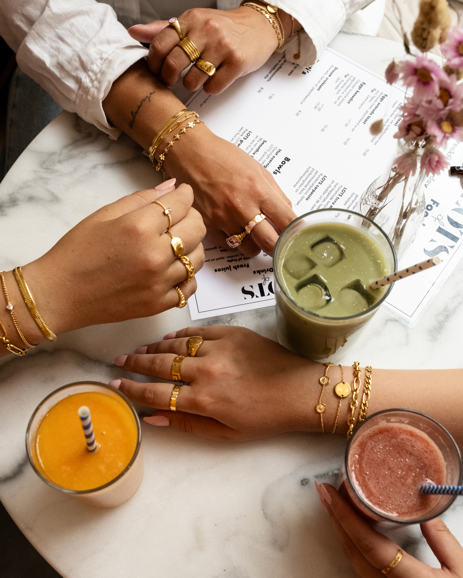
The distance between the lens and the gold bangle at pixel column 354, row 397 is 52.3 centimeters.
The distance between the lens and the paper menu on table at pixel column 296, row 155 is 61.7 centimeters.
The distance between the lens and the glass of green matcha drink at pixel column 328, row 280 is 49.9 centimeters.
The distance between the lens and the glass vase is 55.2 centimeters.
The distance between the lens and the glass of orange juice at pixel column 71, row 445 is 48.3 centimeters.
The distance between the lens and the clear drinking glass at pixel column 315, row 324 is 48.5 centimeters.
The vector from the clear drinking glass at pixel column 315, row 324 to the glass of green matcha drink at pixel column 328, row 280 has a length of 3.7 centimeters.
